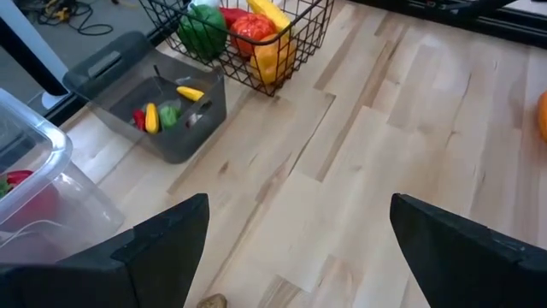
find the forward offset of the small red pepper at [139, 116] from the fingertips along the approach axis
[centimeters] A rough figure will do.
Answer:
Approximately 31 cm
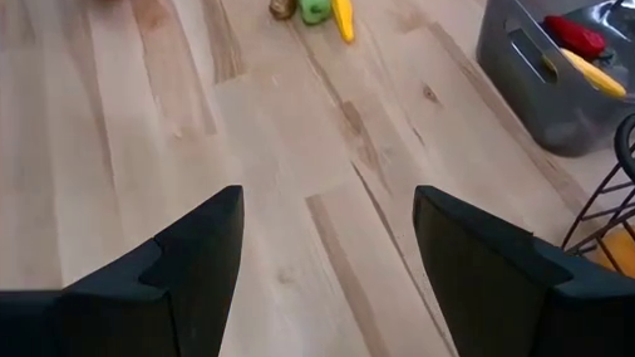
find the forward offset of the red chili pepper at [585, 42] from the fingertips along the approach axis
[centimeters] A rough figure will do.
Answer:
Approximately 24 cm
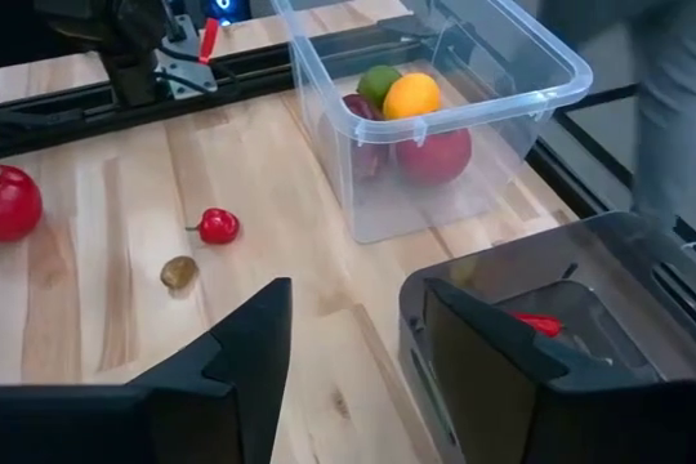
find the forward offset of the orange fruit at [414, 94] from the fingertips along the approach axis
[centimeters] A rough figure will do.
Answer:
Approximately 35 cm
